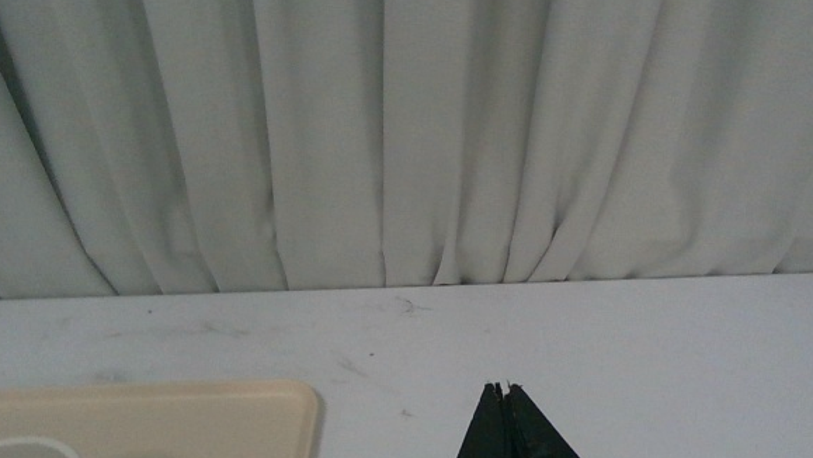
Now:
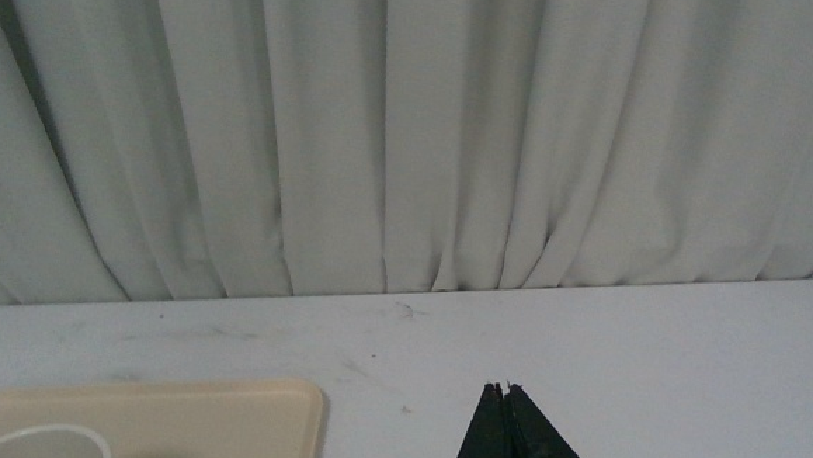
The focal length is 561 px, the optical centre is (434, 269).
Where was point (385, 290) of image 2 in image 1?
[384, 283]
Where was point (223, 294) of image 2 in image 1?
[215, 288]
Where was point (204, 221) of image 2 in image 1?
[192, 212]
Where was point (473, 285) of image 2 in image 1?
[477, 279]
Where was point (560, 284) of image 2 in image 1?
[568, 277]
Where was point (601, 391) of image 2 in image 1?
[612, 393]
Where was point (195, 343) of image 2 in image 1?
[185, 341]
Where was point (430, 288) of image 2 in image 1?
[431, 282]
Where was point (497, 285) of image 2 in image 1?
[502, 279]
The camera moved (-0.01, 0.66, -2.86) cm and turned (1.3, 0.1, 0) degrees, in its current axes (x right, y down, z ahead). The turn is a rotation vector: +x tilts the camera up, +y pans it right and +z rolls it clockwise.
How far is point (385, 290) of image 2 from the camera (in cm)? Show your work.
Match in image 1: (384, 283)
Lens distortion: small
Without the rotation = (384, 283) rotated by (-1.3, -0.1, 0) degrees = (383, 296)
Parallax in y = 296 - 290 = 6 px, too small to triangulate
Estimated depth ~ 61.2 cm
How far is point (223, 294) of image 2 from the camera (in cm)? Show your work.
Match in image 1: (215, 288)
Lens distortion: small
Without the rotation = (215, 288) rotated by (-1.3, -0.1, 0) degrees = (214, 301)
Parallax in x = 214 - 223 = -9 px, too small to triangulate
Estimated depth ~ 60.5 cm
